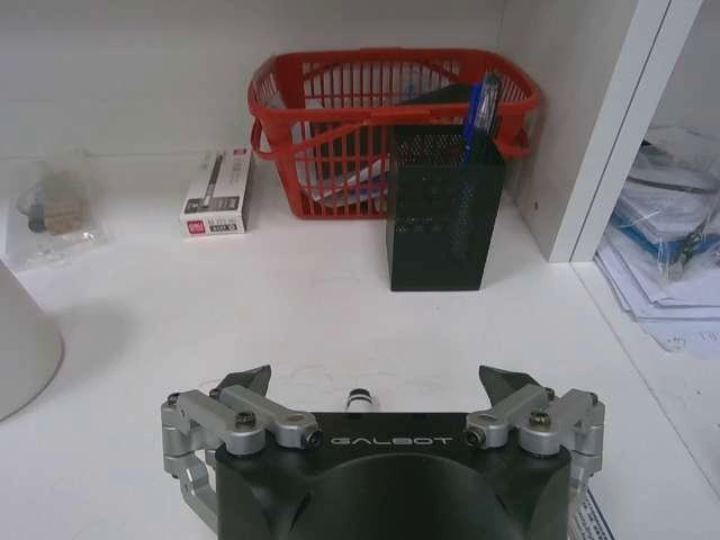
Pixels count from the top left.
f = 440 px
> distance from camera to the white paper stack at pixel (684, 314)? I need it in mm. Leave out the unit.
322
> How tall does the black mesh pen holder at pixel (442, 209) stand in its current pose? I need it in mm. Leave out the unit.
109
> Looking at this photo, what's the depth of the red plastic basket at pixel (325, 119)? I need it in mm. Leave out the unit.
343
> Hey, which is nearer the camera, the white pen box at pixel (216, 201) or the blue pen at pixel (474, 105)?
blue pen
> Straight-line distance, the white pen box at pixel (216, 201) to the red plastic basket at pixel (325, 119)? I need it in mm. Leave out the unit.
142
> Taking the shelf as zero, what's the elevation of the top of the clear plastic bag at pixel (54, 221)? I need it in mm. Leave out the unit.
17
